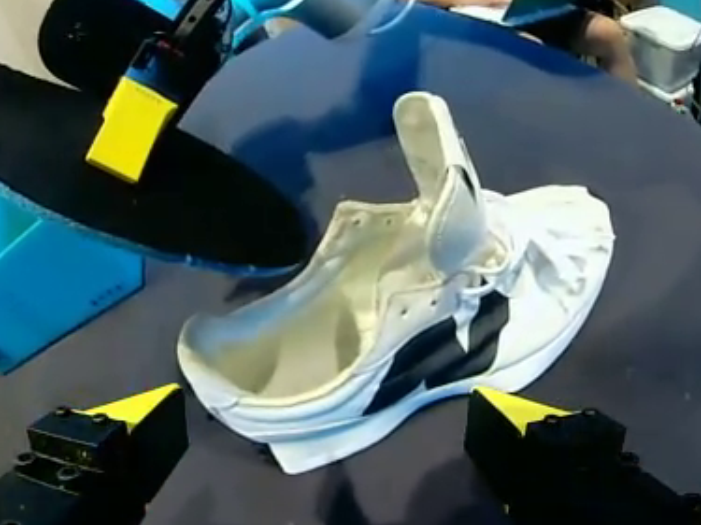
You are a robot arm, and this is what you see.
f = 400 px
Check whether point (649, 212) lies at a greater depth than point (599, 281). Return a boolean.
true
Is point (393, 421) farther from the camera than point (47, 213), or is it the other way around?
point (393, 421)
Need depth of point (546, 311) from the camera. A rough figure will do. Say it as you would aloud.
twenty-one centimetres
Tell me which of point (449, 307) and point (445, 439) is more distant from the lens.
point (445, 439)
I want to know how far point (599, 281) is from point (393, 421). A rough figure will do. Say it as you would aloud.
sixteen centimetres
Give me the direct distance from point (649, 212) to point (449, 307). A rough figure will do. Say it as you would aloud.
twenty-four centimetres
